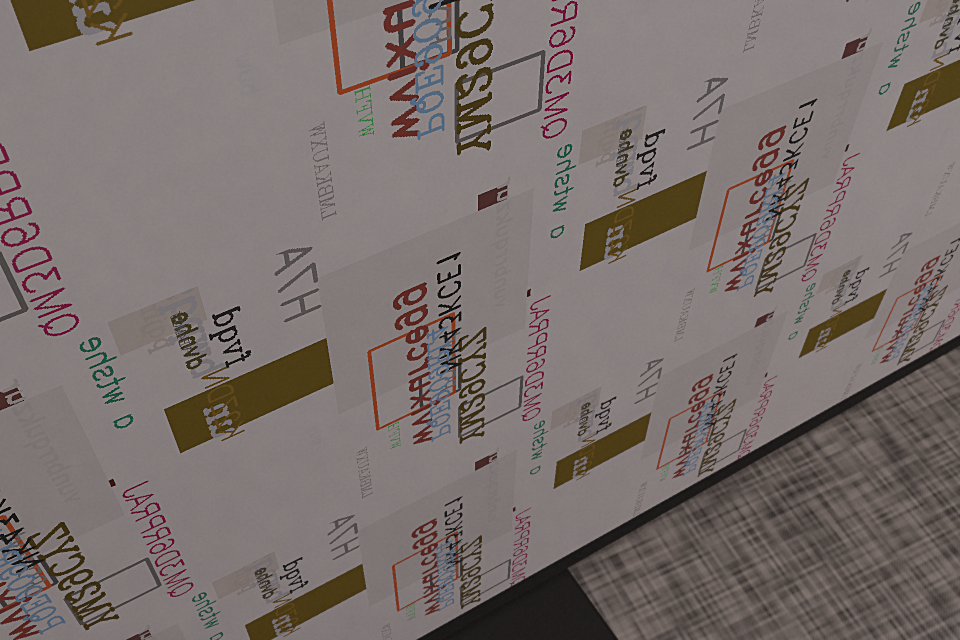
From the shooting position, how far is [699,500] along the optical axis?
0.492 meters

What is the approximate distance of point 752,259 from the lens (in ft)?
0.862

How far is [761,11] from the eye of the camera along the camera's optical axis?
19.8 cm

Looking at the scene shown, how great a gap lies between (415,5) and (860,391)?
271 millimetres

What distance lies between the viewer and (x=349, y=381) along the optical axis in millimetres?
208

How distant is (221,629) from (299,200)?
12.4cm

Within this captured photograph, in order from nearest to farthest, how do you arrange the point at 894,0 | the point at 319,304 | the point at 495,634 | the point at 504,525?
the point at 319,304 → the point at 894,0 → the point at 504,525 → the point at 495,634

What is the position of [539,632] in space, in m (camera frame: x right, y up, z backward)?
(0.024, -0.128, -0.440)

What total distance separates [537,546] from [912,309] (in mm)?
144

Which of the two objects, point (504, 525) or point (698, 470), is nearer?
point (504, 525)

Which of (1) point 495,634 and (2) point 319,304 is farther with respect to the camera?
(1) point 495,634

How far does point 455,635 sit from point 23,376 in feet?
1.006

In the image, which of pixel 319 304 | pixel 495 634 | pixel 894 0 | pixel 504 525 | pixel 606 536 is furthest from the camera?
pixel 495 634

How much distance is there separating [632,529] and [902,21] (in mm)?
182

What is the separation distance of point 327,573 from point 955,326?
245 millimetres

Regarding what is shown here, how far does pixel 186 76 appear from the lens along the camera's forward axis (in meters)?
0.142

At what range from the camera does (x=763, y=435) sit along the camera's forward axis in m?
0.351

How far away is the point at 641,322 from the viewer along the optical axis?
0.255 meters

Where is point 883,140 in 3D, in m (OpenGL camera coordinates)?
(0.096, 0.043, -0.257)

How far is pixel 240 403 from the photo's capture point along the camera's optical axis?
19.5cm

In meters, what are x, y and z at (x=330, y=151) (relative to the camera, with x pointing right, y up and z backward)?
(-0.023, 0.026, -0.165)

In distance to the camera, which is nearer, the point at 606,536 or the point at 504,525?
the point at 504,525

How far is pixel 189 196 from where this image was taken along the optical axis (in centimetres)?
15.6
